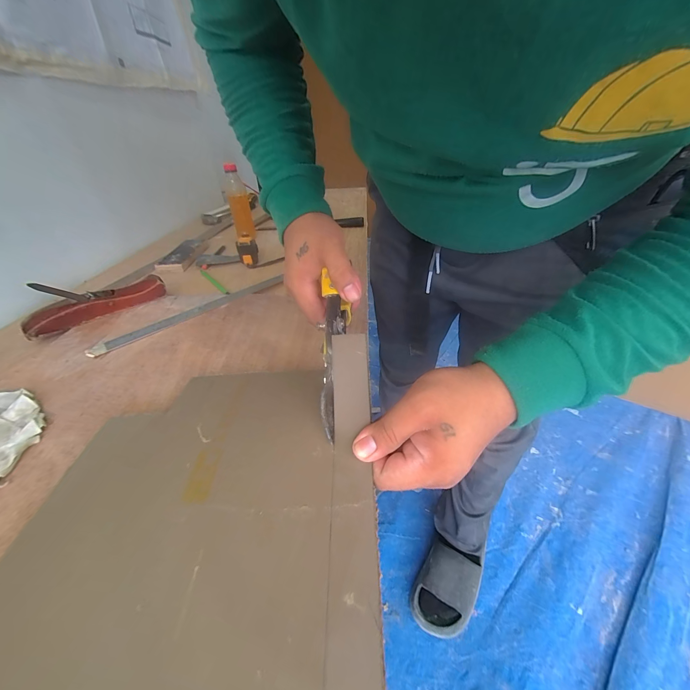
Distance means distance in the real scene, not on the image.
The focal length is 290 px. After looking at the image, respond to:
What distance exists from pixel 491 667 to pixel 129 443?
31.40 inches

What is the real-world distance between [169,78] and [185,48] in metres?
0.159

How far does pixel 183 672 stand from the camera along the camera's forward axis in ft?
0.486

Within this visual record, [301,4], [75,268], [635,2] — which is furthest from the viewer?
[75,268]

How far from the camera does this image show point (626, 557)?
2.338ft

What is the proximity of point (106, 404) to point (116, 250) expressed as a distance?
57.1cm

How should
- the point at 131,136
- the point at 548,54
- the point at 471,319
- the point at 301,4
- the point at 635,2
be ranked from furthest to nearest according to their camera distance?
the point at 131,136
the point at 471,319
the point at 301,4
the point at 548,54
the point at 635,2

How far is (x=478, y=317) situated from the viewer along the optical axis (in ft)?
1.586

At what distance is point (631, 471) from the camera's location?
0.875 meters

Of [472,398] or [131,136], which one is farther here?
[131,136]

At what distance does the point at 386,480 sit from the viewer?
203mm

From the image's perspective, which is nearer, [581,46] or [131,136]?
[581,46]

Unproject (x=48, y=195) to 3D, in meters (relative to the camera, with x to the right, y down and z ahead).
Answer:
(-0.515, -0.259, 0.505)

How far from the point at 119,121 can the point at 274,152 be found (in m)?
0.693

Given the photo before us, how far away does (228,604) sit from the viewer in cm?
16.6

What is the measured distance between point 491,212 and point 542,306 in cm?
16.4

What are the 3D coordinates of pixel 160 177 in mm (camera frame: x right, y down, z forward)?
(-533, -486, 842)

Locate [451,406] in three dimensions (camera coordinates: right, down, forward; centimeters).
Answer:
(7.2, 4.1, 19.5)

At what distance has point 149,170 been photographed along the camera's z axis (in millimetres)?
800

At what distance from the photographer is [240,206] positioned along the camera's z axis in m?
0.765

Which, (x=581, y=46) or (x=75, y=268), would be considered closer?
(x=581, y=46)

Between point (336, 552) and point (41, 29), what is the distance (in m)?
0.952

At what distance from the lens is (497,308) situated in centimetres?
41.8
